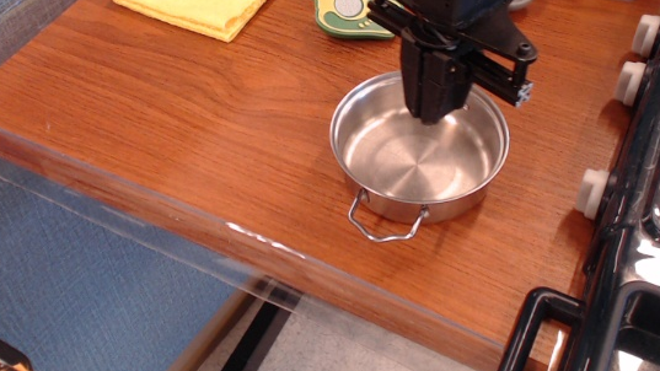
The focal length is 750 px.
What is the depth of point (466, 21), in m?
0.352
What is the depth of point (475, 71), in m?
0.360
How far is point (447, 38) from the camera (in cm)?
37.2
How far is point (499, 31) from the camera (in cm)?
34.7
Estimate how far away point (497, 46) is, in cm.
33.8
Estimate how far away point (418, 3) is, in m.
0.360
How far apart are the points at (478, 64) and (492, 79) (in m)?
0.010
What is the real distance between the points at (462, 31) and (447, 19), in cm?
0.9
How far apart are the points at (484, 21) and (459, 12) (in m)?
0.016
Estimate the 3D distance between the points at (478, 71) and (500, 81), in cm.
1.3
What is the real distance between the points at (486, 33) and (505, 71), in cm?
2.2
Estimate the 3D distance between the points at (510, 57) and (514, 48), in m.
0.005
